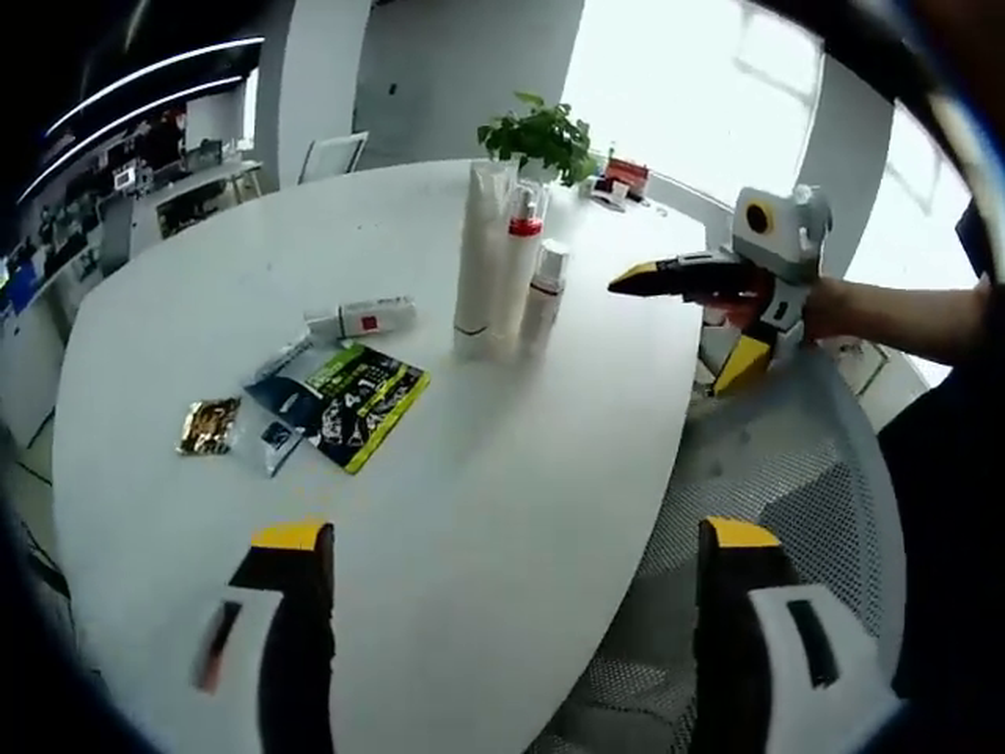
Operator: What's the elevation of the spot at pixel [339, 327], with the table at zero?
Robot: About 1.7 cm
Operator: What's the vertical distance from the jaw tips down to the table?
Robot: About 10.0 cm
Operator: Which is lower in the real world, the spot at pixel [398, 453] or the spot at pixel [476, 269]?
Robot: The spot at pixel [398, 453]
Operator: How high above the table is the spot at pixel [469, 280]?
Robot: About 8.8 cm
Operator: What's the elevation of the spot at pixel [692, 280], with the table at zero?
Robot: About 13.7 cm
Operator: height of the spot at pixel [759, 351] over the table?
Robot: About 15.0 cm
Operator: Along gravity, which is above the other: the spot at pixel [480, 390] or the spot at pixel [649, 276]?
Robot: The spot at pixel [649, 276]
